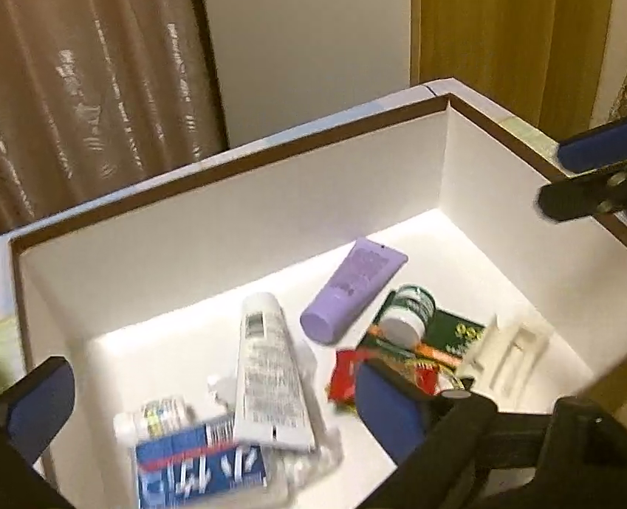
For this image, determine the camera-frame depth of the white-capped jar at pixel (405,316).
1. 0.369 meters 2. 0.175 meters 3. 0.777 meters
1
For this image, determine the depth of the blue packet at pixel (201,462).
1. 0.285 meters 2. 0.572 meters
1
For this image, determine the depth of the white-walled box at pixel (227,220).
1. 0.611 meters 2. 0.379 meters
2
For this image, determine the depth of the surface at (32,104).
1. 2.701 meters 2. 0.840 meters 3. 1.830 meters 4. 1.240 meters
4
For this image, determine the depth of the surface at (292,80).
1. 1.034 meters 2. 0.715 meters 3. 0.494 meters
1
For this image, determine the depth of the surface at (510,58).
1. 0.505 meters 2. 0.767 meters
2
